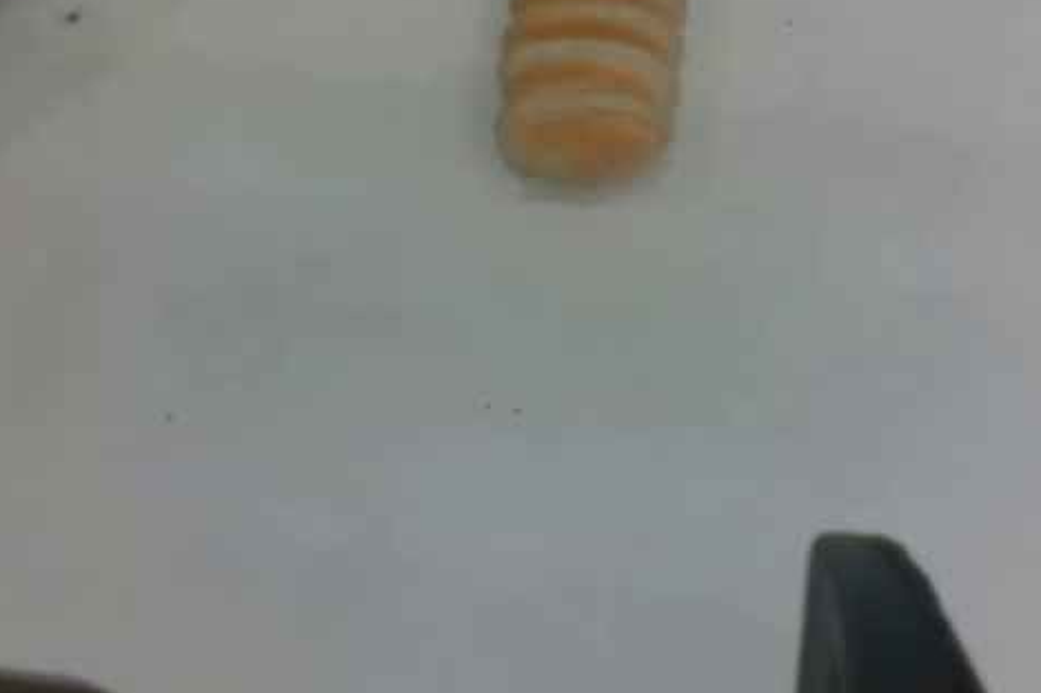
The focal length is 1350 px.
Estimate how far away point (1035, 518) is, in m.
0.431
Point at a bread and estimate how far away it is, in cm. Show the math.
Location: (591, 49)
Endpoints: (510, 2), (683, 19)
Size in pixels = √((683 - 510)² + (19 - 2)²) = 174 px
Physical size ≈ 6.2 cm
Depth = focal length × physical size / size in pixels = 1350 × 6.2 / 174 = 48.1 cm
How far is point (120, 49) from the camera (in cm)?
51.2
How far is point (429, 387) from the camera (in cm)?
45.1
